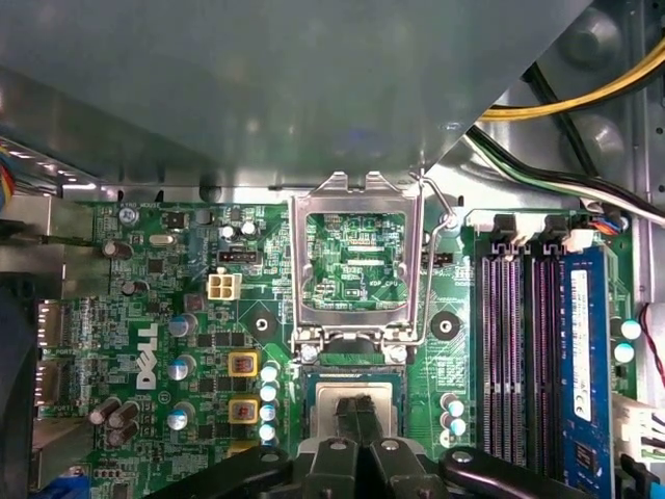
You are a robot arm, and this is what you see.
the spot at pixel (42, 437) depth (from camera) (inches) = 6
the spot at pixel (47, 151)-the spot at pixel (612, 211) closer to camera = spot at pixel (47, 151)
the spot at pixel (264, 46) distance from viewpoint (inches) = 3
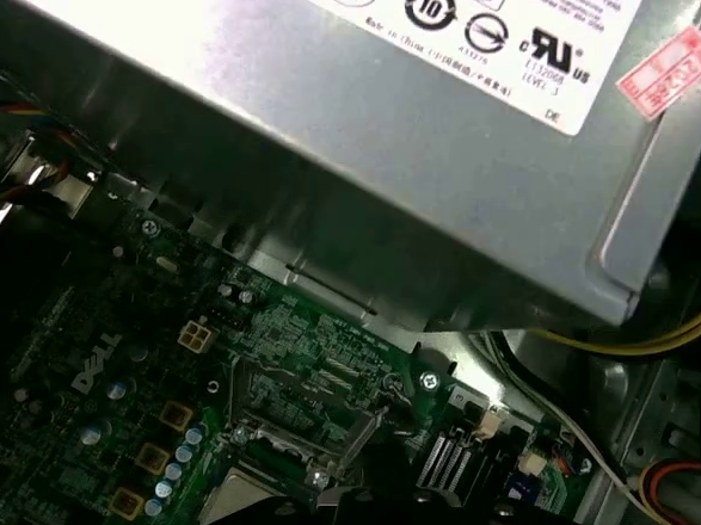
the spot at pixel (141, 207) depth (from camera) (inches) = 8
the spot at pixel (71, 68)-the spot at pixel (309, 382) closer to camera = spot at pixel (71, 68)
the spot at pixel (40, 162) distance from viewpoint (inches) = 7
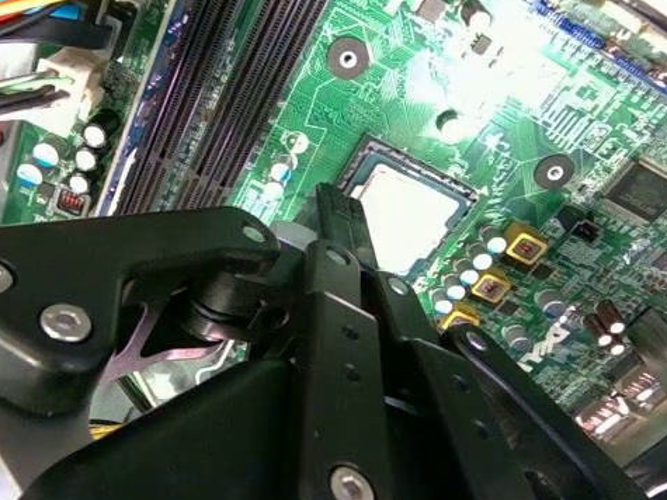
the spot at pixel (141, 201) depth (from camera) (inches) = 7
the spot at pixel (643, 11)-the spot at pixel (538, 226) closer to camera = spot at pixel (643, 11)
the spot at pixel (186, 108) distance from viewpoint (inches) = 6
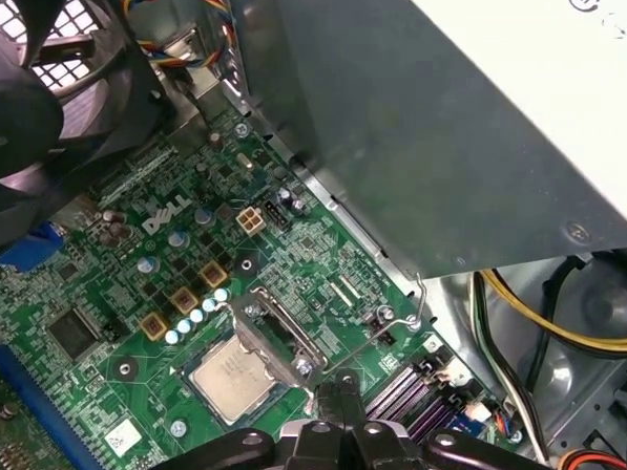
the spot at pixel (363, 164) depth (from camera) (inches) = 6
the spot at pixel (80, 45)-the spot at pixel (92, 252) closer to camera = spot at pixel (80, 45)
the spot at pixel (355, 56) distance from viewpoint (inches) = 4
